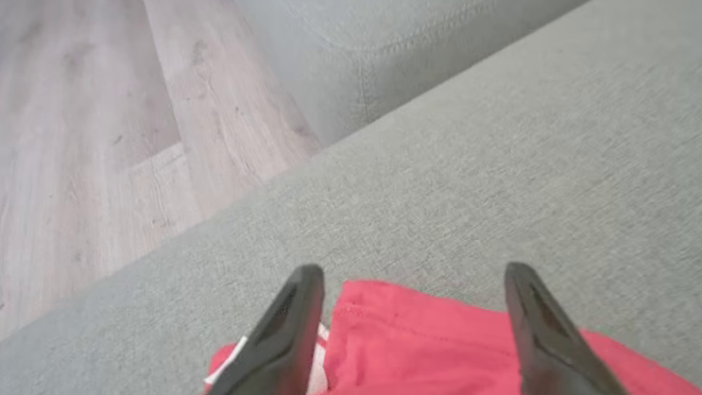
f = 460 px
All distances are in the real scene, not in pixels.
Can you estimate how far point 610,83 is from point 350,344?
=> 0.211 m
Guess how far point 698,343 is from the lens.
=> 0.151 m
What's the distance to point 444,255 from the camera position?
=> 0.220 m
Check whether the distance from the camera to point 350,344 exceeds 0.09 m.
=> yes
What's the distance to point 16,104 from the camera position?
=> 1.562 m
